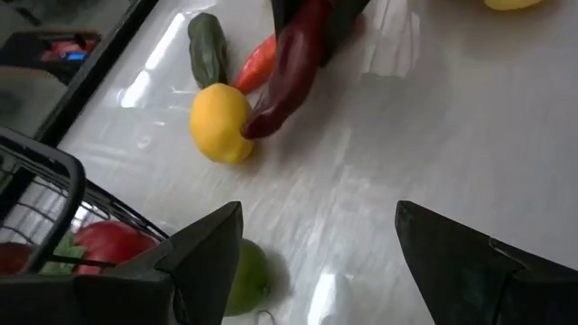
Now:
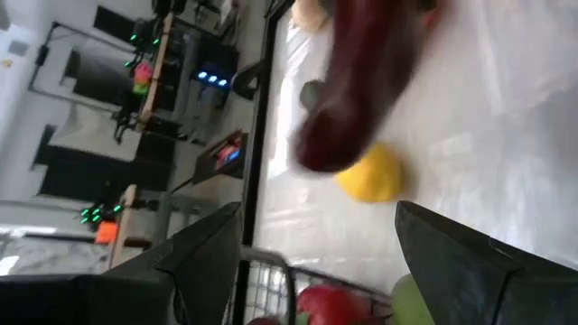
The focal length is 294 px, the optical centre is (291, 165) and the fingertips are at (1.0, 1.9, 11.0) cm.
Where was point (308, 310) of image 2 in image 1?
[88, 245]
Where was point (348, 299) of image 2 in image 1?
[144, 245]
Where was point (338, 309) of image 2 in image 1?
[127, 252]
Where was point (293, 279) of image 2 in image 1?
[78, 200]
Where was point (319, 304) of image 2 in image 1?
[106, 242]
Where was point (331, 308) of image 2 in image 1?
[120, 249]
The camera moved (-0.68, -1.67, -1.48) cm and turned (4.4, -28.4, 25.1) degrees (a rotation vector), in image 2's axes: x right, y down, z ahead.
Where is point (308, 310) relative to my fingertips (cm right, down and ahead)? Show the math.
In image 1: (88, 245)
Lens distortion: small
Corrected for the turn = (88, 245) rotated by (-4.4, 28.4, -25.1) degrees = (300, 296)
Disparity in y = 296 - 310 = -14 px
Pixels from centre = 296 - 165 = 131 px
Depth = (focal length * move down - pixels from centre * move ahead) / disparity = (294 * (-1.67) - 131 * (-1.48)) / (-14) = (-490.98 - (-193.88)) / (-14) = -297.1 / (-14) = 21.2 cm
Right of the camera = (x - centre x) * depth / focal length = (308 - 291) * 21.2 / 294 = 1.2 cm
Down from the camera = (y - centre y) * depth / focal length = (310 - 165) * 21.2 / 294 = 10.5 cm
Offset = (right, down, depth) - fingertips = (1.2, 10.5, 21.2) - (1.0, 1.9, 11.0) = (0.2, 8.6, 10.2) cm
Between the fingers? no
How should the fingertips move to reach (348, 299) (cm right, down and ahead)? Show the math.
In image 1: (144, 245)
Lens distortion: small
Corrected for the turn = (144, 245) rotated by (-4.4, 28.4, -25.1) degrees = (343, 284)
Disparity in y = 284 - 299 = -15 px
Pixels from centre = 284 - 165 = 119 px
Depth = (focal length * move down - pixels from centre * move ahead) / disparity = (294 * (-1.67) - 119 * (-1.48)) / (-15) = (-490.98 - (-176.12)) / (-15) = -314.86 / (-15) = 21.0 cm
Right of the camera = (x - centre x) * depth / focal length = (348 - 291) * 21.0 / 294 = 4.1 cm
Down from the camera = (y - centre y) * depth / focal length = (299 - 165) * 21.0 / 294 = 9.6 cm
Offset = (right, down, depth) - fingertips = (4.1, 9.6, 21.0) - (1.0, 1.9, 11.0) = (3.1, 7.7, 10.0) cm
Between the fingers? no
